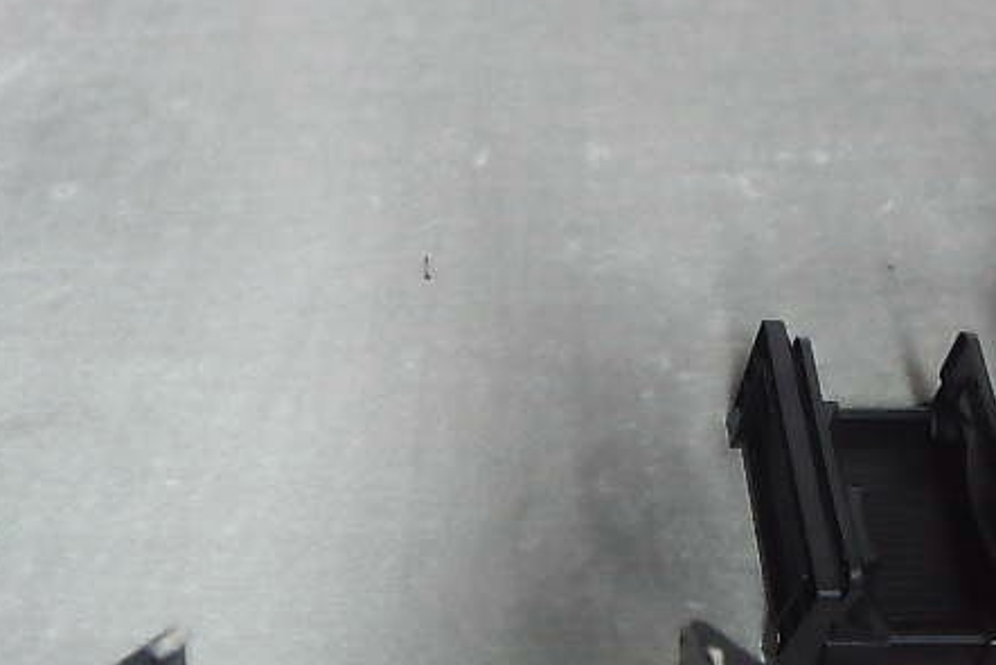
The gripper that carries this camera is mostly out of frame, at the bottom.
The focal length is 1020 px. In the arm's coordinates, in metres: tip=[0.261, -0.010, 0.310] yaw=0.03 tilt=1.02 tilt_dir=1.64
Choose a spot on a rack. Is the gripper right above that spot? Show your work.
Rack: pixel (918, 548)
Where the gripper would land: below the image
Offset right in the image ≈ 0.182 m
Offset up in the image ≈ 0.168 m
Image right, in the arm's axes = (cos(yaw), sin(yaw)) = (cos(0.03), sin(0.03)) = (1.000, 0.030)
Image up, in the arm's axes = (-sin(yaw), cos(yaw)) = (-0.030, 1.000)
Move = offset right × image right + offset up × image up = 0.182 × (1.000, 0.030) + 0.168 × (-0.030, 1.000) = (0.177, 0.173) m
Goal = tip + move = (0.261, -0.010) + (0.177, 0.173) = (0.438, 0.163) m
Distance to move = √(0.177² + 0.173²) = 0.248 m
Lined up (within 0.02 m)? 0.248 ≥ 0.02, so no
